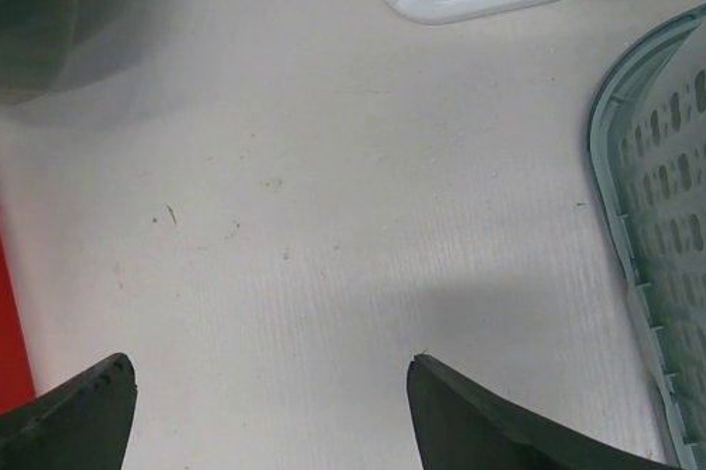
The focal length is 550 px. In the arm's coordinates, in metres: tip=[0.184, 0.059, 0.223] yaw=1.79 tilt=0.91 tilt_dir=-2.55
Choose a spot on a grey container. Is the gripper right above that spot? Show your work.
Grey container: at (658, 116)
Going straight down, the gripper lands at: (416, 307)
Offset right in the picture ≈ 0.108 m
Offset up in the picture ≈ 0.085 m
Picture right, in the arm's axes = (cos(yaw), sin(yaw)) = (cos(1.79), sin(1.79)) = (-0.217, 0.976)
Picture up, in the arm's axes = (-sin(yaw), cos(yaw)) = (-0.976, -0.217)
Move = offset right × picture right + offset up × picture up = 0.108 × (-0.217, 0.976) + 0.085 × (-0.976, -0.217) = (-0.106, 0.087) m
New position = tip + move = (0.184, 0.059) + (-0.106, 0.087) = (0.078, 0.146) m
Distance to move = √((-0.106)² + 0.087²) = 0.137 m
Lined up (within 0.02 m)? 0.137 ≥ 0.02, so no
